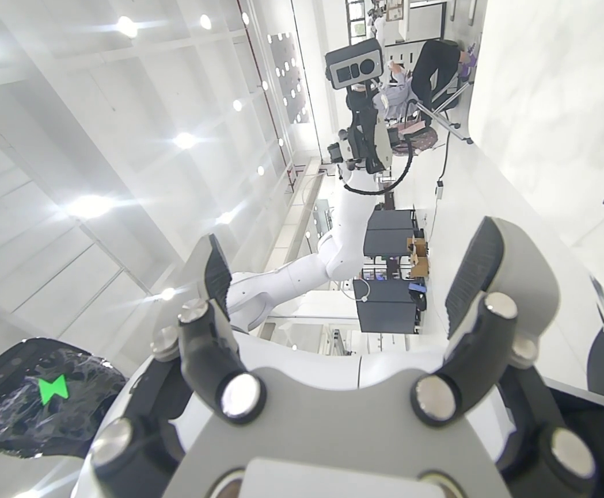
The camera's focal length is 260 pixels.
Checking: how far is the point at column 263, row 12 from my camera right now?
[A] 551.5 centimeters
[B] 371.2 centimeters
[A] 551.5 centimeters
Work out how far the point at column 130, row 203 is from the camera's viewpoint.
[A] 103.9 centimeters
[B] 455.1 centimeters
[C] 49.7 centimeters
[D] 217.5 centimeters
[B] 455.1 centimeters
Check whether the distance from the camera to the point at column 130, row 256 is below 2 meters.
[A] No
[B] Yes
[A] No
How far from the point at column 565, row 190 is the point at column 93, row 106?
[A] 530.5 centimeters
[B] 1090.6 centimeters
[A] 530.5 centimeters
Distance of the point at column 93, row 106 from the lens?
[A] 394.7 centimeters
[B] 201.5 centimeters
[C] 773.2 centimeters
[A] 394.7 centimeters
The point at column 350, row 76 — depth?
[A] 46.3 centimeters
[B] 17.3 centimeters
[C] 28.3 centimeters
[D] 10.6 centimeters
[C] 28.3 centimeters
